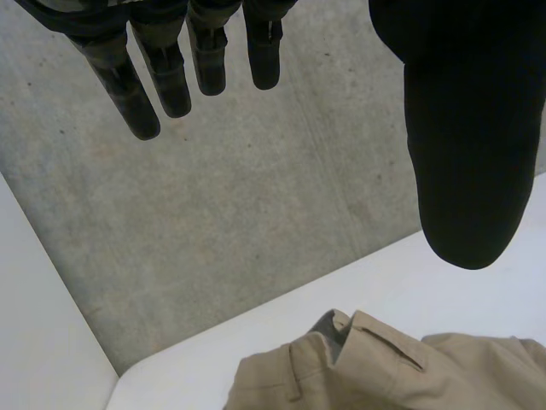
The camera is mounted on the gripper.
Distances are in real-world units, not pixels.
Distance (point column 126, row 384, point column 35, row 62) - 61 cm
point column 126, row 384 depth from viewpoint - 63 cm
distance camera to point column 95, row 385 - 60 cm
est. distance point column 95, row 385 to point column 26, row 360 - 16 cm
